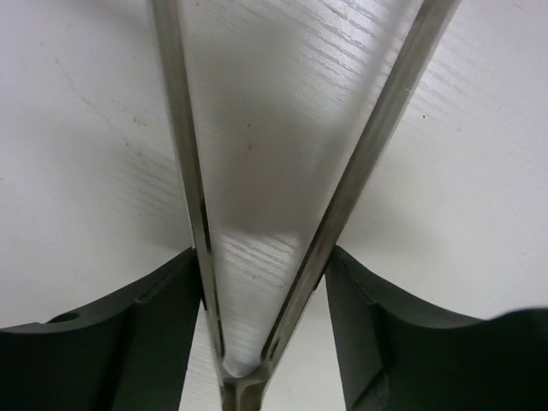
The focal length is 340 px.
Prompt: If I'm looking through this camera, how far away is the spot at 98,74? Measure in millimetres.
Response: The depth is 120 millimetres.

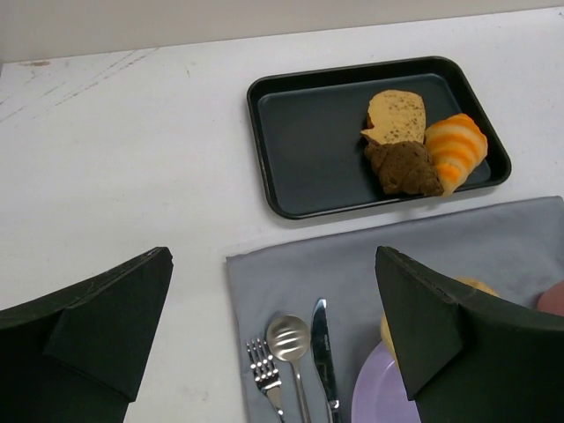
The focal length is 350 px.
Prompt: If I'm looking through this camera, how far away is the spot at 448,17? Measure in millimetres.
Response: The depth is 619 millimetres.

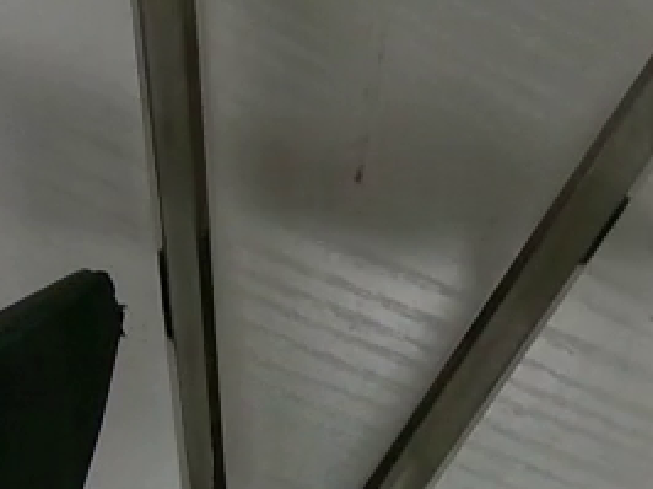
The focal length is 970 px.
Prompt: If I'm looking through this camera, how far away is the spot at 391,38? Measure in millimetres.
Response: The depth is 148 millimetres.

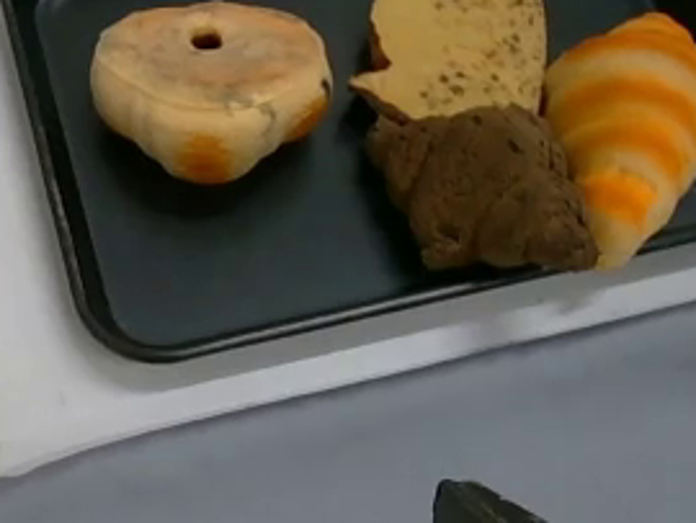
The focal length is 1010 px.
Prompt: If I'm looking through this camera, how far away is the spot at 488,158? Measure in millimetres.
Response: The depth is 438 millimetres.

